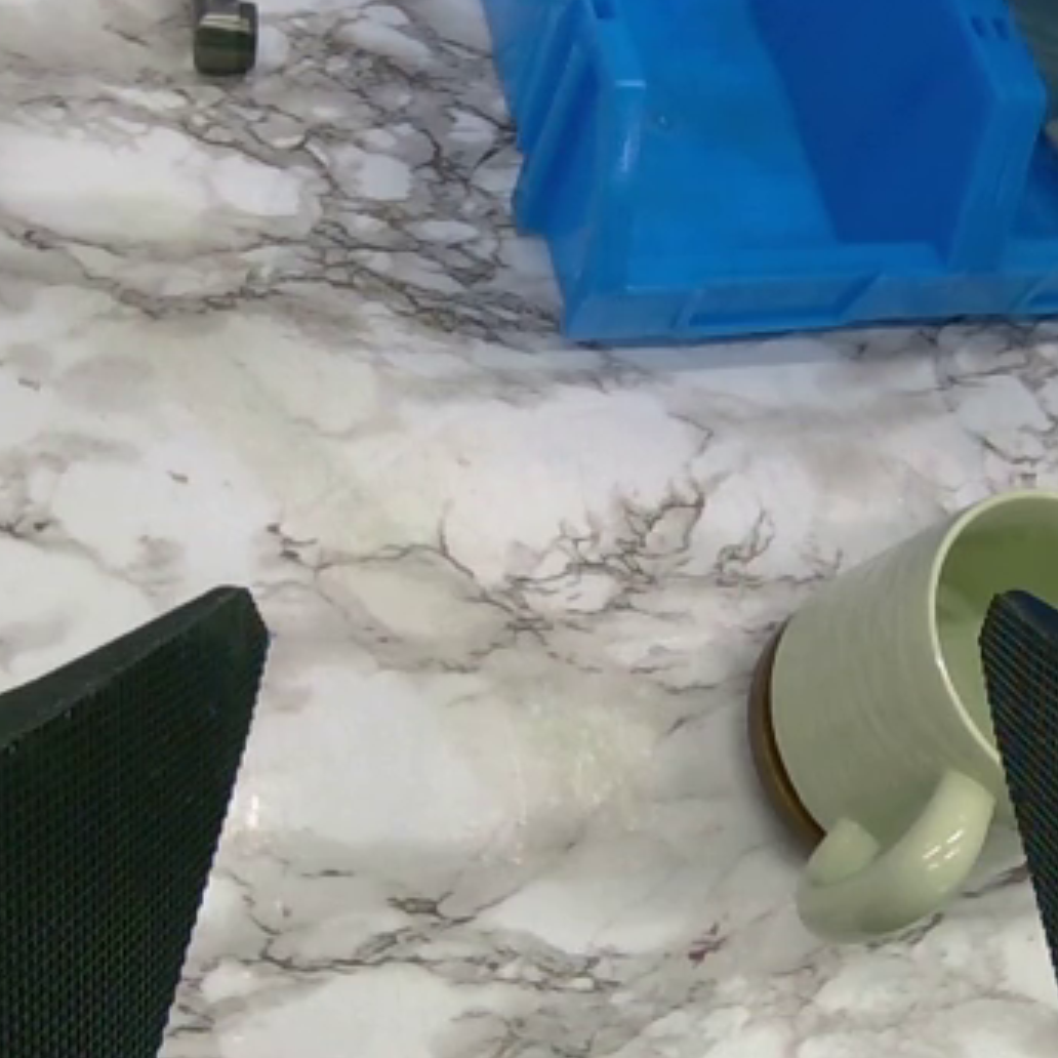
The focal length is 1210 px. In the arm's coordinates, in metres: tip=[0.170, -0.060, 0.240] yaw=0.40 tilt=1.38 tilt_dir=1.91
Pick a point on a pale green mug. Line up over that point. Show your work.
Pale green mug: pixel (887, 748)
Where the gripper would land: (391, 894)
Offset right in the picture ≈ 0.117 m
Offset up in the picture ≈ 0.031 m
Picture right, in the arm's axes = (cos(yaw), sin(yaw)) = (cos(0.40), sin(0.40)) = (0.921, 0.389)
Picture up, in the arm's axes = (-sin(yaw), cos(yaw)) = (-0.389, 0.921)
Move = offset right * picture right + offset up * picture up = 0.117 * (0.921, 0.389) + 0.031 * (-0.389, 0.921) = (0.096, 0.074) m
New position = tip + move = (0.170, -0.060) + (0.096, 0.074) = (0.266, 0.014) m
Length of the move = sqrt(0.096^2 + 0.074^2) = 0.121 m
Lined up before the move (within 0.02 m)? 0.121 >= 0.02, so no
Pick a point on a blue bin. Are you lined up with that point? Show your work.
Blue bin: pixel (770, 78)
Where the gripper would land: (391, 894)
Offset right in the picture ≈ 0.125 m
Offset up in the picture ≈ 0.350 m
Picture right, in the arm's axes = (cos(yaw), sin(yaw)) = (cos(0.40), sin(0.40)) = (0.921, 0.389)
Picture up, in the arm's axes = (-sin(yaw), cos(yaw)) = (-0.389, 0.921)
Move = offset right * picture right + offset up * picture up = 0.125 * (0.921, 0.389) + 0.350 * (-0.389, 0.921) = (-0.021, 0.371) m
New position = tip + move = (0.170, -0.060) + (-0.021, 0.371) = (0.149, 0.311) m
Length of the move = sqrt((-0.021)^2 + 0.371^2) = 0.372 m
Lined up (within 0.02 m)? 0.372 >= 0.02, so no
